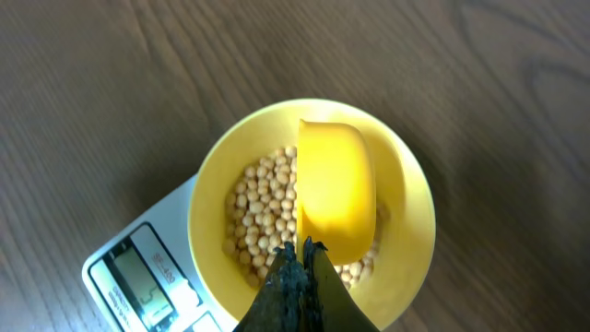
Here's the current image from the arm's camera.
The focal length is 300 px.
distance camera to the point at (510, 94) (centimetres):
24.9
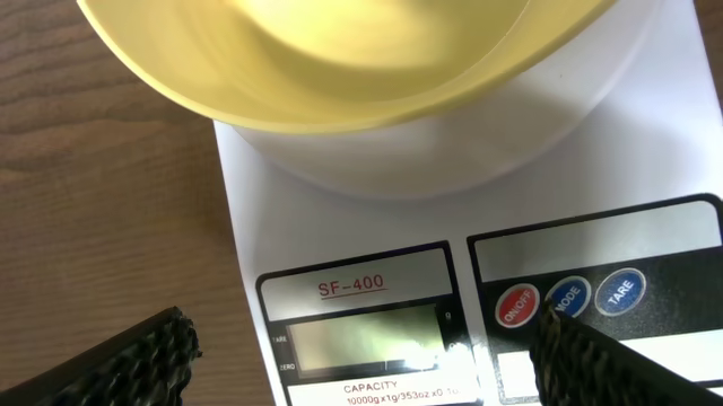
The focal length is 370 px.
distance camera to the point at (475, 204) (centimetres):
11.2
